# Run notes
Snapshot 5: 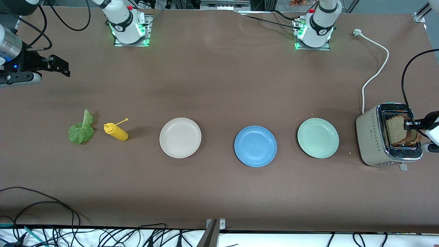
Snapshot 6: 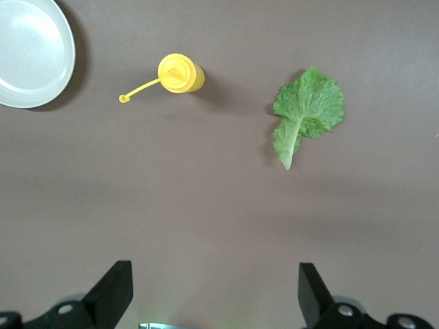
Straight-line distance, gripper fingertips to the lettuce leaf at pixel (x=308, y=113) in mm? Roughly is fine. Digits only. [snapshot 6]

379

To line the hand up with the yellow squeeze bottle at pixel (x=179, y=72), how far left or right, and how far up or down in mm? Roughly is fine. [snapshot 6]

left 57, then up 151

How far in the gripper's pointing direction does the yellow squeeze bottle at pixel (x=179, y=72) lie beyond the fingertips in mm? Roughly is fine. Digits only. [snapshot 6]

199

